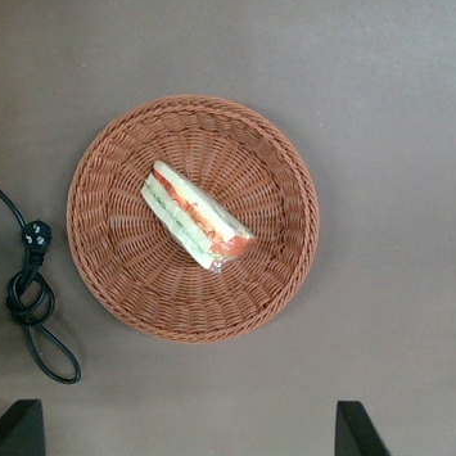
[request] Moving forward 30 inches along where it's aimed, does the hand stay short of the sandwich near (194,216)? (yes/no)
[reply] no
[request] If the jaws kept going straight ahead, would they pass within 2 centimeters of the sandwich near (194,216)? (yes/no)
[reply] no
